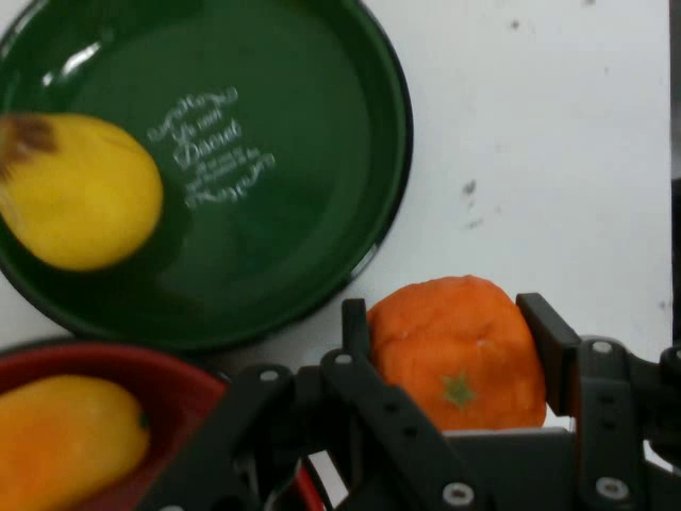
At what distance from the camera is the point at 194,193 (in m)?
0.349

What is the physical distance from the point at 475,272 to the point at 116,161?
0.612 ft

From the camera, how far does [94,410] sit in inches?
11.14

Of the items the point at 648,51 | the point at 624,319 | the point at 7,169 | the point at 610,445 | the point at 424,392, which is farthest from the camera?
the point at 648,51

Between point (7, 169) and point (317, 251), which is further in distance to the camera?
point (317, 251)

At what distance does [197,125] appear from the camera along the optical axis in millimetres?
357

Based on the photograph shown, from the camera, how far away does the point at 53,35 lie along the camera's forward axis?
1.150ft

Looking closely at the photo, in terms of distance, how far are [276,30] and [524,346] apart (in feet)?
0.847

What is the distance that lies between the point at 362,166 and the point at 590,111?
0.130 meters

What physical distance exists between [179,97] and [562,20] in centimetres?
22.0

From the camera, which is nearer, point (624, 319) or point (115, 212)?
point (115, 212)

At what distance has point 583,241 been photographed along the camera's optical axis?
34.2cm

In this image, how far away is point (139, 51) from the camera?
1.195ft

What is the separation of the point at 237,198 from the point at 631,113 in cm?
22.0

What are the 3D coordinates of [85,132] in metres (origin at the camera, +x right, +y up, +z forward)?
(-0.115, 0.055, 0.292)

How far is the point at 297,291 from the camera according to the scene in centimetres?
32.2

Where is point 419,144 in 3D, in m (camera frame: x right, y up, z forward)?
(0.043, 0.061, 0.356)

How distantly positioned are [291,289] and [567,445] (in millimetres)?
224

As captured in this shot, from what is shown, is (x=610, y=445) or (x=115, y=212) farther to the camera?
(x=115, y=212)

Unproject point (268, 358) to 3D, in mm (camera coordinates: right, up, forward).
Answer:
(-37, -54, 332)

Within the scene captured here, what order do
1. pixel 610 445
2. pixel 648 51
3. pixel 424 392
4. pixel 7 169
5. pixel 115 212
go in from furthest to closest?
pixel 648 51, pixel 115 212, pixel 7 169, pixel 424 392, pixel 610 445

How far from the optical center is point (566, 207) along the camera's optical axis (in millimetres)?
346

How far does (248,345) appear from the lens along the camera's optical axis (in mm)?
305
